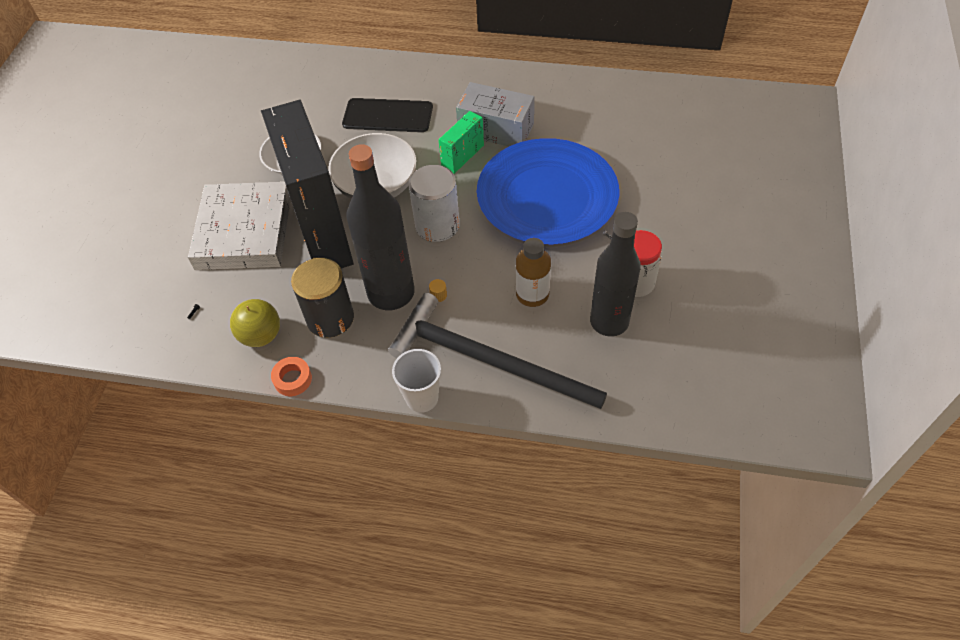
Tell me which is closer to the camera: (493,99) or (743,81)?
(493,99)

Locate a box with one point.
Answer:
(240, 226)

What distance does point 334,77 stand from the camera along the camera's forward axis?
159.3cm

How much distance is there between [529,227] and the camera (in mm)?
1356

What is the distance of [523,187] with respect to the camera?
1.410 m

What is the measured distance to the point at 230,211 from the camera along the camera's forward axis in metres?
1.366

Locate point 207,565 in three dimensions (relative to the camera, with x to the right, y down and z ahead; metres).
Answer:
(-0.620, 0.559, 1.881)

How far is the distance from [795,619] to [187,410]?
151.6 centimetres

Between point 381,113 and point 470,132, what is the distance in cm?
20.6

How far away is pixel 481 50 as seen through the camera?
284.5 cm

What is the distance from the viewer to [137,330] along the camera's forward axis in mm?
1282

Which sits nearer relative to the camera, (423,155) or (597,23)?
(423,155)

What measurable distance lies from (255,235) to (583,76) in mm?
687

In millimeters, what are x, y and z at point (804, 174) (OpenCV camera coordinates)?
(553, -248, 1407)

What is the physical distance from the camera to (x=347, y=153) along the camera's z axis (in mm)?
1434

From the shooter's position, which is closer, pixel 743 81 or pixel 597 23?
pixel 743 81

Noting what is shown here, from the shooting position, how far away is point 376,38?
2903mm

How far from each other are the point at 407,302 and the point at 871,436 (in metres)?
0.692
